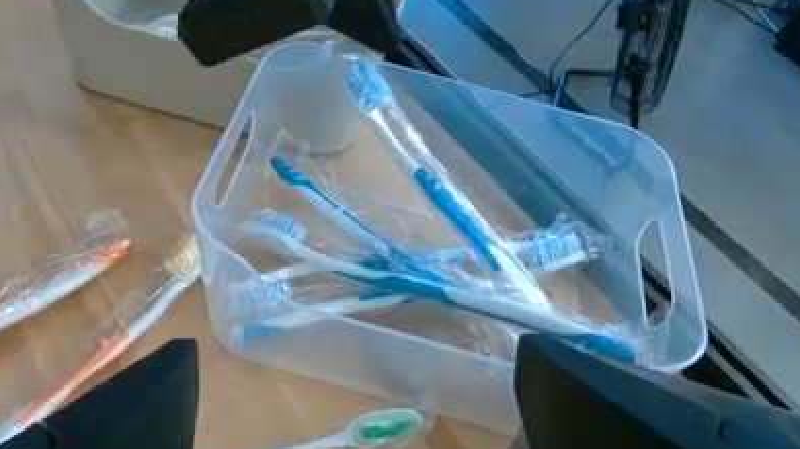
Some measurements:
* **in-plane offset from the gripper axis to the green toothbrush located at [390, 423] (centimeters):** right 2.5, down 11.7
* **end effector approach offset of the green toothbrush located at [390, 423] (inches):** 5.8
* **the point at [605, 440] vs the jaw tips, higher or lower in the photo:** lower
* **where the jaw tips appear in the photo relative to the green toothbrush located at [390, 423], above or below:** above
